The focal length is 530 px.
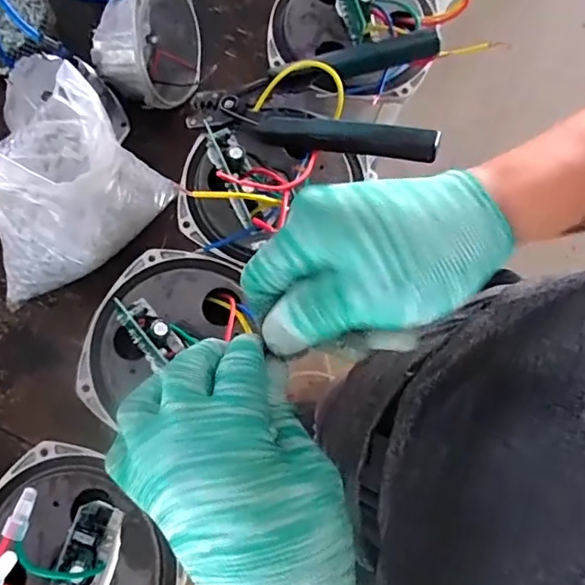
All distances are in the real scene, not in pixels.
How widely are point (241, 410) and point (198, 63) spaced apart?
56.4 centimetres

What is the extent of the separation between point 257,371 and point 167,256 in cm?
15.4

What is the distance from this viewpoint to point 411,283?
0.24 m

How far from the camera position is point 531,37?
182.5 centimetres

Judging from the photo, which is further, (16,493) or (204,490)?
(16,493)

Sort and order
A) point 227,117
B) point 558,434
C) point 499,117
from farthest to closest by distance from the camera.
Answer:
point 499,117 → point 227,117 → point 558,434

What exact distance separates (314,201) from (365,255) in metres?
0.04

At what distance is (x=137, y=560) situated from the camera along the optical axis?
311 millimetres

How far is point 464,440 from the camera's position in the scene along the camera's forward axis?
0.30 meters

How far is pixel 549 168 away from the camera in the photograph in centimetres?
26.0

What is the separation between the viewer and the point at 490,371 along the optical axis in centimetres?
30.8

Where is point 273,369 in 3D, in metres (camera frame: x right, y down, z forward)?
(-0.011, 0.040, 0.275)

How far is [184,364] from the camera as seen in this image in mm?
251

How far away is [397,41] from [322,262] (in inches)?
8.66

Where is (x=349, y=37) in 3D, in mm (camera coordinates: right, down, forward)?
(43, -203, 426)

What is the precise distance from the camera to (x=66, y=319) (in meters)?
0.57

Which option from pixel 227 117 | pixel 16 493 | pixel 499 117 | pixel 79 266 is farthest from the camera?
pixel 499 117

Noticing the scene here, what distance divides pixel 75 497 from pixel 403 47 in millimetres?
373

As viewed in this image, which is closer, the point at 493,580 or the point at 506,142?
the point at 493,580

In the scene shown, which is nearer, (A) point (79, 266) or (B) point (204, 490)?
(B) point (204, 490)

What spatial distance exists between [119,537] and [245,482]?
140mm

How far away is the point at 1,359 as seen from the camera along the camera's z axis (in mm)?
554

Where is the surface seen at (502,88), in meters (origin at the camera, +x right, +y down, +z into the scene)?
(0.736, -0.730, 2.004)
